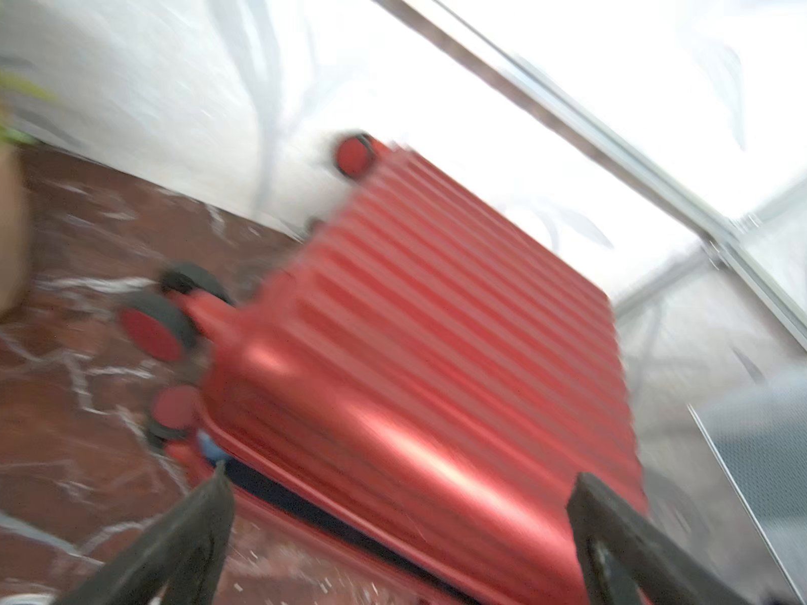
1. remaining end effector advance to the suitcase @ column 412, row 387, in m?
0.129 metres
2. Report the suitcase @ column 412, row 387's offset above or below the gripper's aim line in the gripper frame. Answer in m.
down by 0.074 metres
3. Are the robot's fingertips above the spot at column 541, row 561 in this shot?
yes
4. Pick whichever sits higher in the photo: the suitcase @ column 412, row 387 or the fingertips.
the suitcase @ column 412, row 387
